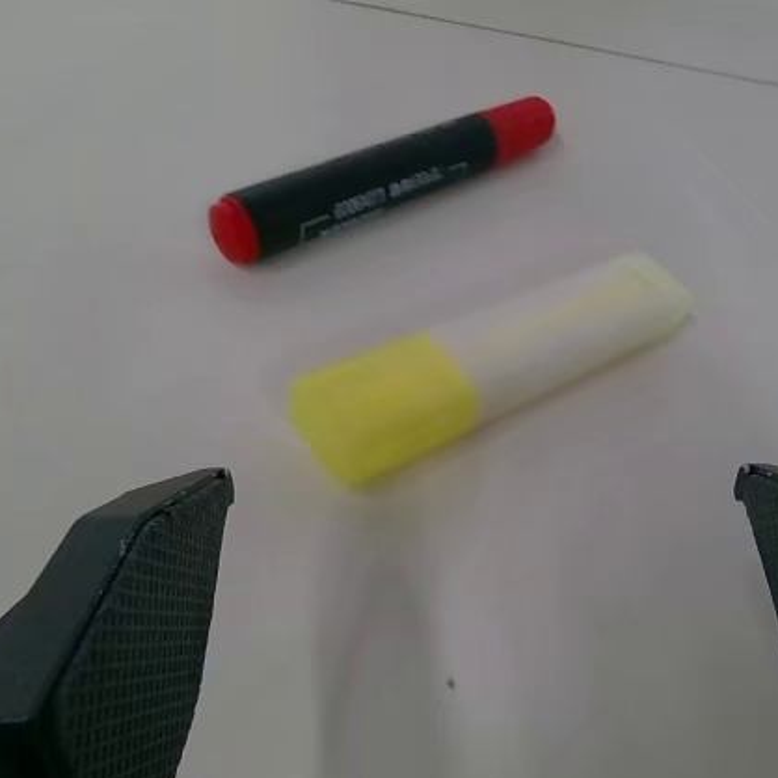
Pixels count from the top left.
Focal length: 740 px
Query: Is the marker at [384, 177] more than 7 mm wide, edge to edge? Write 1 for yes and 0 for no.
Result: 1
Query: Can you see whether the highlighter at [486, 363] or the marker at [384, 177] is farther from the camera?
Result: marker
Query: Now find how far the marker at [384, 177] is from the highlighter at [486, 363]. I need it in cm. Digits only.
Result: 7.2
